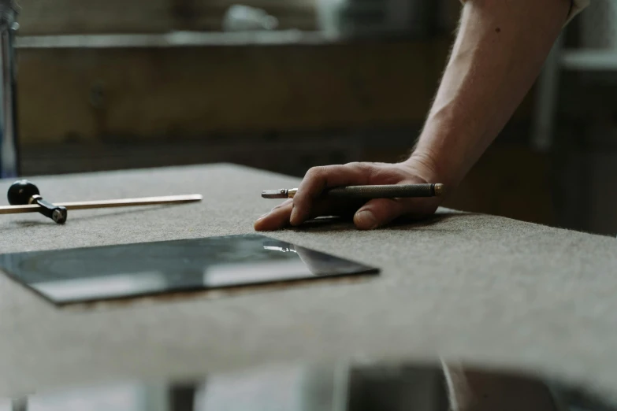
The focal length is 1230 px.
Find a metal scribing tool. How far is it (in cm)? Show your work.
Location: (366, 191)
Opposite edges: (262, 194), (443, 190)
Span in the image = sqrt((443 - 262)^2 + (194 - 190)^2) = 181 px
Actual span ≈ 17.0 cm
Distance = focal length * actual span / span in the image = 1230 * 17.0 / 181 = 115.5 cm
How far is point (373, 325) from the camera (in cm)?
84.9
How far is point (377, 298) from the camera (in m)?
0.901
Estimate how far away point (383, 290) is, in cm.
91.7
